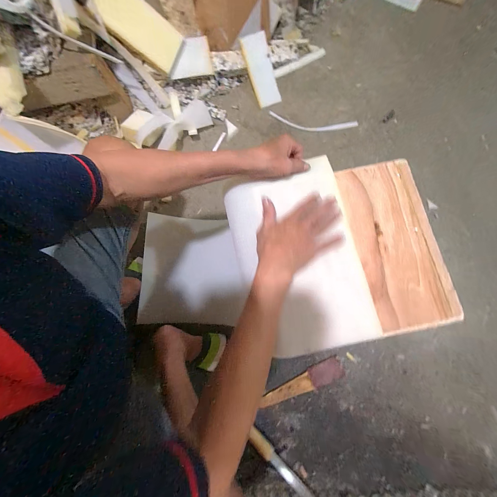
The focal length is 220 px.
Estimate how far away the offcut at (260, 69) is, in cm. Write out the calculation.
Endpoints: (251, 34), (269, 106)
Real span: about 27.0 cm
Span in the image = sqrt((269 - 251)^2 + (106 - 34)^2) = 74 px
Distance = focal length * real span / span in the image = 220 * 27.0 / 74 = 80.3 cm
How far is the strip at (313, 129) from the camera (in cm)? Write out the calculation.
Endpoints: (269, 114), (358, 125)
Real span: about 32.2 cm
Span in the image = sqrt((358 - 269)^2 + (125 - 114)^2) = 90 px
Distance = focal length * real span / span in the image = 220 * 32.2 / 90 = 78.7 cm
